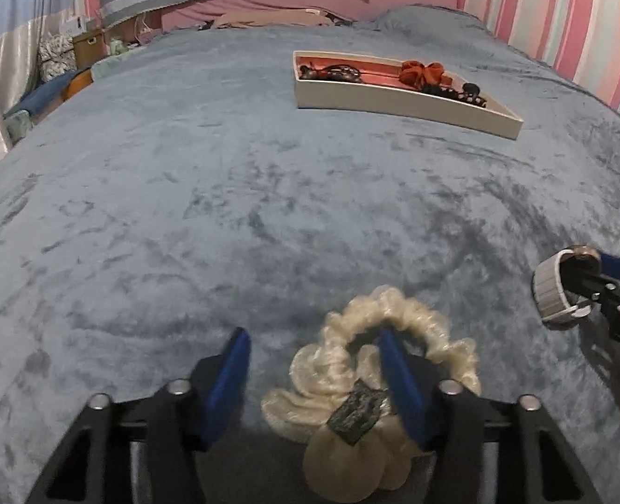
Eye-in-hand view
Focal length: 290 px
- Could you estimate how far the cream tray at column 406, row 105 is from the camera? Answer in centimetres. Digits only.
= 30.1
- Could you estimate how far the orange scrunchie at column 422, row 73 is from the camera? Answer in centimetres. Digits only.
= 39.8
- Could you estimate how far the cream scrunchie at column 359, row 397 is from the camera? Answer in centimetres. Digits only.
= 9.6
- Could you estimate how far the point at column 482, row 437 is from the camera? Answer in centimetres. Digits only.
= 4.9
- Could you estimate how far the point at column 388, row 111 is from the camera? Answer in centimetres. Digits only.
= 30.7
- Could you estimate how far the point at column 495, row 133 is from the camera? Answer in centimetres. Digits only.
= 32.1
